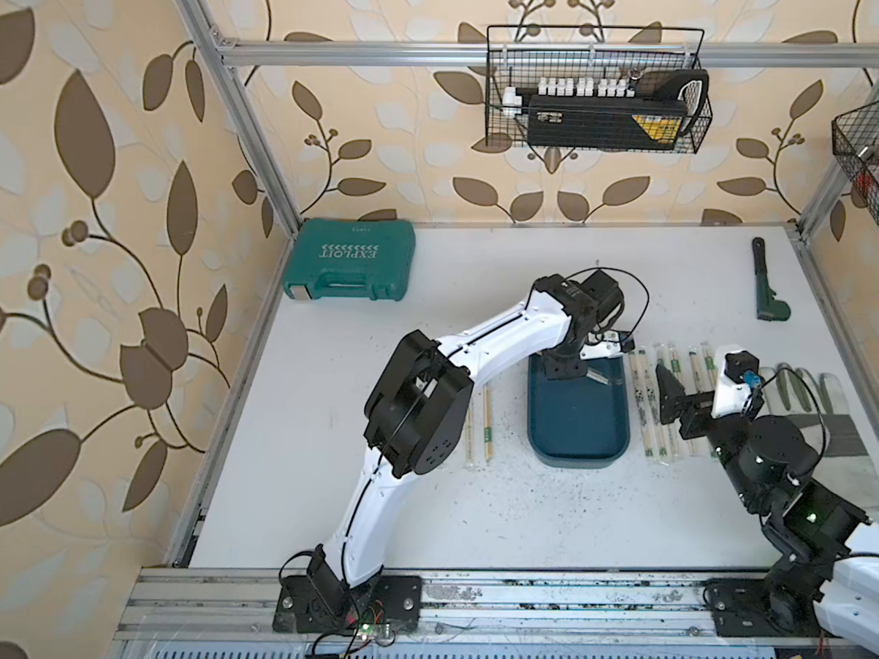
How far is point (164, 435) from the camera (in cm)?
83.2
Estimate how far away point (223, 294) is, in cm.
100.4
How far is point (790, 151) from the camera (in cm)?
109.8
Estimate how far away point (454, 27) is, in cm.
91.4
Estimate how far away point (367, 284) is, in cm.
106.6
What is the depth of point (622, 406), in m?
0.89
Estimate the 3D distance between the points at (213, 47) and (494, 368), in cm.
75.9
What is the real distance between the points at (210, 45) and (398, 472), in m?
0.79
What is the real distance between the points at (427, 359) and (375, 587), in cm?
33.3
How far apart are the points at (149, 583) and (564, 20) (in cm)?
108.4
